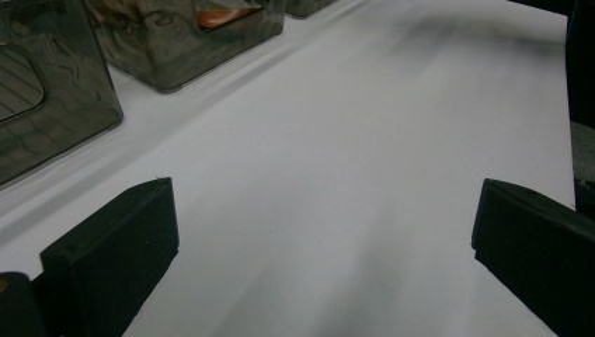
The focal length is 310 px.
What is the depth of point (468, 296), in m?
0.139
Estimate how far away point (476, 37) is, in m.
0.347
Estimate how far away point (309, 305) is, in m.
0.130
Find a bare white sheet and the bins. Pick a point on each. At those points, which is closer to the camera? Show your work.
Bare white sheet: at (337, 176), depth ≈ 18.1 cm
Bins: at (190, 35), depth ≈ 20.4 cm
Compare the depths: 18.1 < 20.4
Closer to the camera: bare white sheet
